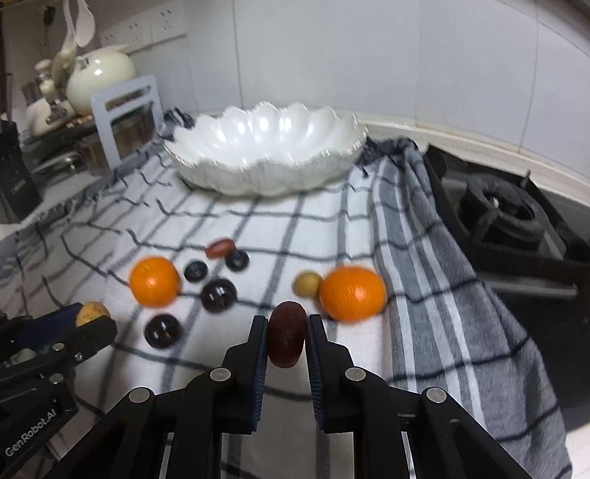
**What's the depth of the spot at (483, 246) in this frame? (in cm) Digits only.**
18.0

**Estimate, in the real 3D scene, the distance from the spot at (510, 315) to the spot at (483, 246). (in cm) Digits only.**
6.0

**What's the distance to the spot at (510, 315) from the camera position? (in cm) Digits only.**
15.4

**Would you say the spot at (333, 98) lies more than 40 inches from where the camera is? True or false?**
False

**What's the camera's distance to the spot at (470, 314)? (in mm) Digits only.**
166

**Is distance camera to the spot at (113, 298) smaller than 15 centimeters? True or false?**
False

